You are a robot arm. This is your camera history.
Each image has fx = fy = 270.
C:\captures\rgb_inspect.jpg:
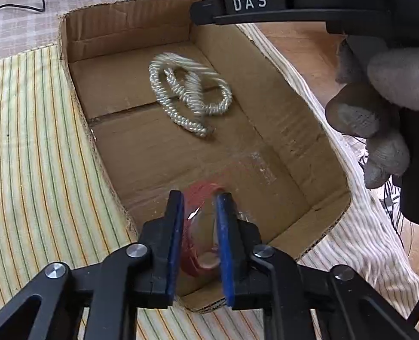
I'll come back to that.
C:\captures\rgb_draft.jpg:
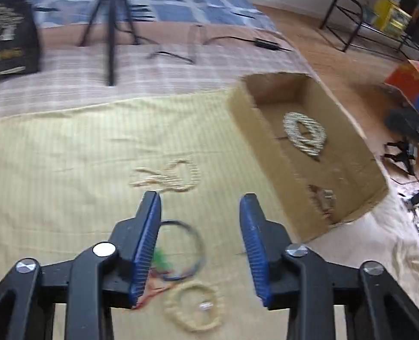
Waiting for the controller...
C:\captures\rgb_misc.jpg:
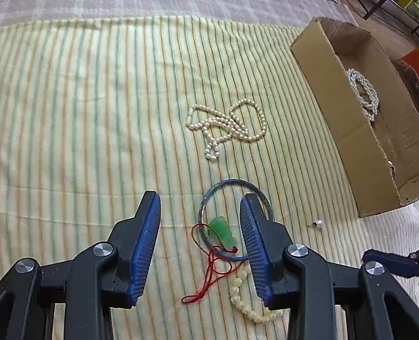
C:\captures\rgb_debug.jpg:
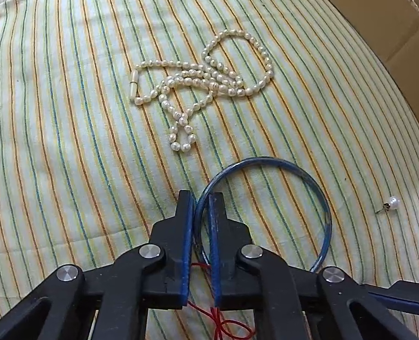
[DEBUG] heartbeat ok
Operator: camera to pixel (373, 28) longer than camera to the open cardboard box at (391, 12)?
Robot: yes
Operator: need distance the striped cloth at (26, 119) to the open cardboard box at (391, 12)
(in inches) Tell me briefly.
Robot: That's roughly 9.5 inches.
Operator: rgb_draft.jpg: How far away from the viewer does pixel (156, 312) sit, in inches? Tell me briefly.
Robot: Maybe 9.5 inches.
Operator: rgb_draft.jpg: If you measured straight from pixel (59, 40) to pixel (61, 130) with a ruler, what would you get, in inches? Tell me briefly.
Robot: approx 9.5 inches
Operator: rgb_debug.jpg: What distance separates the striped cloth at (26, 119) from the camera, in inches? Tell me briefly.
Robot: Around 4.5 inches.
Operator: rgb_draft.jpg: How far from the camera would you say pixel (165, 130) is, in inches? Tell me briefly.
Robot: I'd estimate 14.5 inches.
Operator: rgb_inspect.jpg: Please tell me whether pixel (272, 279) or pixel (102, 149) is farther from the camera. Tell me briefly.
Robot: Pixel (102, 149) is deeper.
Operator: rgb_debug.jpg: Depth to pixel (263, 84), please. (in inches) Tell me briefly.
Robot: The camera is 5.5 inches from pixel (263, 84).
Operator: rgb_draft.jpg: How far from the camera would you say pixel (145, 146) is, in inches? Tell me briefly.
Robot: 13.5 inches.
